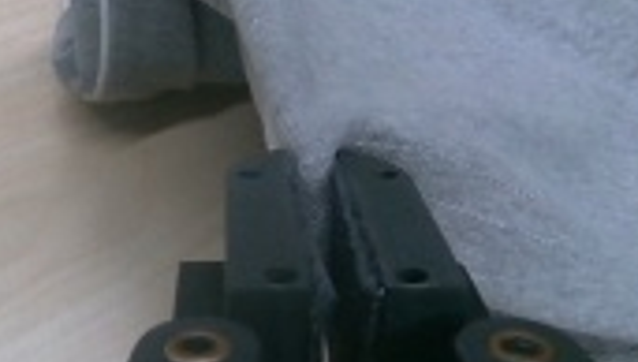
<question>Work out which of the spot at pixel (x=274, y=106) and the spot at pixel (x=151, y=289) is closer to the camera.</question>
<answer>The spot at pixel (x=274, y=106) is nearer.</answer>
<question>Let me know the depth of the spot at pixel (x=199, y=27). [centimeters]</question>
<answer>It's roughly 21.8cm from the lens.</answer>
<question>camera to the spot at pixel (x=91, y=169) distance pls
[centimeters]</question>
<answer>Somewhere near 22.6cm.</answer>
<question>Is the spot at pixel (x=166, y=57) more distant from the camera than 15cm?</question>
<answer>yes</answer>
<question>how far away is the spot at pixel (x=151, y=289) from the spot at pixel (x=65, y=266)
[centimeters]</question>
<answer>2.4cm</answer>
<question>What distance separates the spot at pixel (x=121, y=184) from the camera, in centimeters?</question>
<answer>Close to 22.6cm.</answer>
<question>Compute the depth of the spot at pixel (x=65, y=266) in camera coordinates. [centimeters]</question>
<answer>Close to 21.0cm.</answer>
